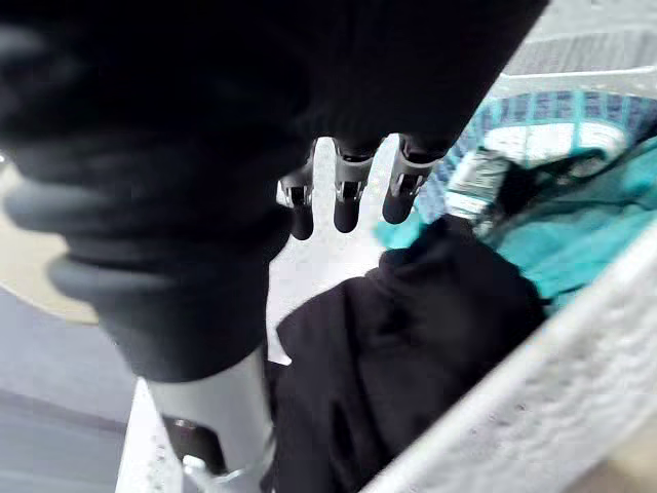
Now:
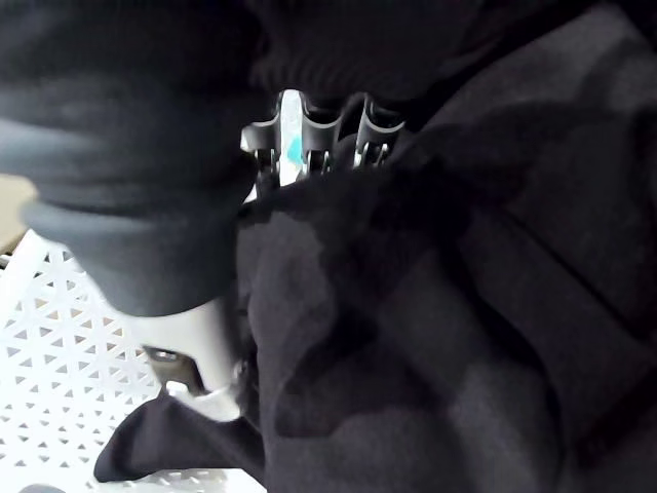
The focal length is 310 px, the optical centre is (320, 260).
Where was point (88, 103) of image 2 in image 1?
on the gripper
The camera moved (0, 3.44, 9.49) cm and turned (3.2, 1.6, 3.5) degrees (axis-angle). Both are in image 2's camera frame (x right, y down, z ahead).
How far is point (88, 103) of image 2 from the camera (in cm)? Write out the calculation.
Same point in image 1: it moves with the camera, so can't triangulate
Depth ≈ 3.7 cm
